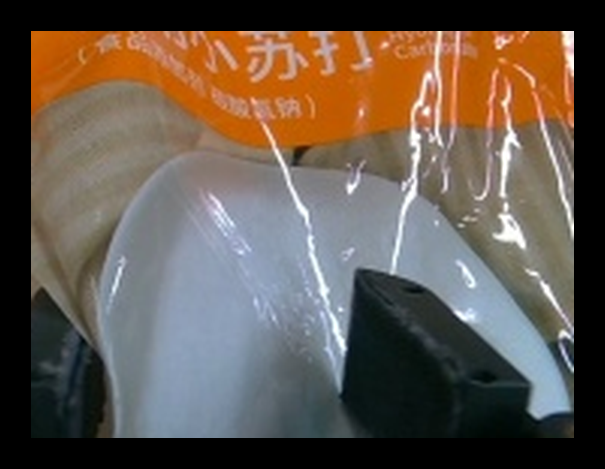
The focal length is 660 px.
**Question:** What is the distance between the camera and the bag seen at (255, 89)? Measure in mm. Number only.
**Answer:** 116

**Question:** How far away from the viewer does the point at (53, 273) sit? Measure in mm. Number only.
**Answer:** 86

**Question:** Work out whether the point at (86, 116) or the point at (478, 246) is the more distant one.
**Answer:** point at (478, 246)

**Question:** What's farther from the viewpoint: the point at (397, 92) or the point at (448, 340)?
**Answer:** point at (397, 92)

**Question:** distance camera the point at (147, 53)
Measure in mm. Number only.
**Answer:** 98

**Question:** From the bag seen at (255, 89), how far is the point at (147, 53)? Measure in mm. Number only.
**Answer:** 24

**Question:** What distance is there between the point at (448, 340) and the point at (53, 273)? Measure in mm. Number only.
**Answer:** 52

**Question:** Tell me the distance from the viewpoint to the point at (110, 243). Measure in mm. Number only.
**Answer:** 88

